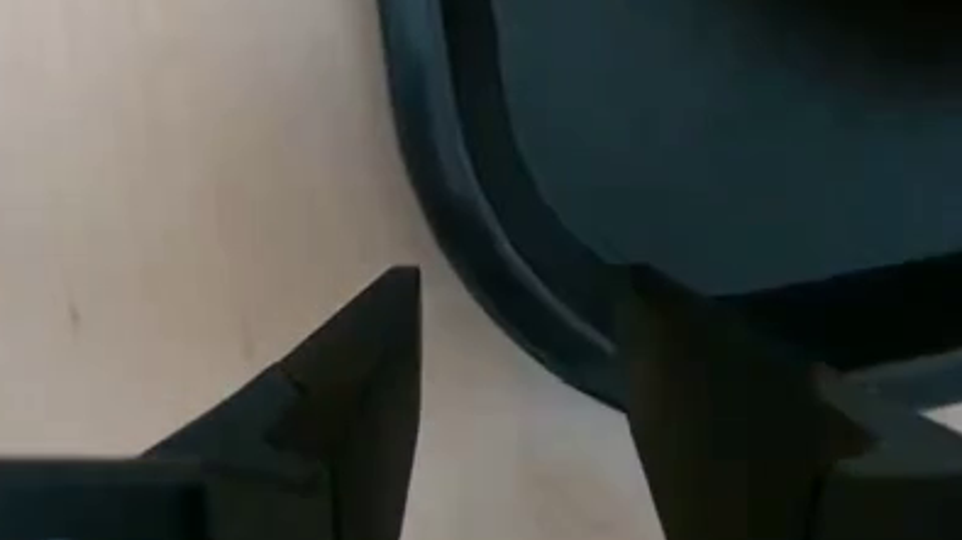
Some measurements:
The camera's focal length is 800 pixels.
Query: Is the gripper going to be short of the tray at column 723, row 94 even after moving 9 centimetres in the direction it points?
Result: no
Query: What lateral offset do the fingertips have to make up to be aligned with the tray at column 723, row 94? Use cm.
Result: Relative to the jaws, the side-to-side position of the tray at column 723, row 94 is 4.3 centimetres right.
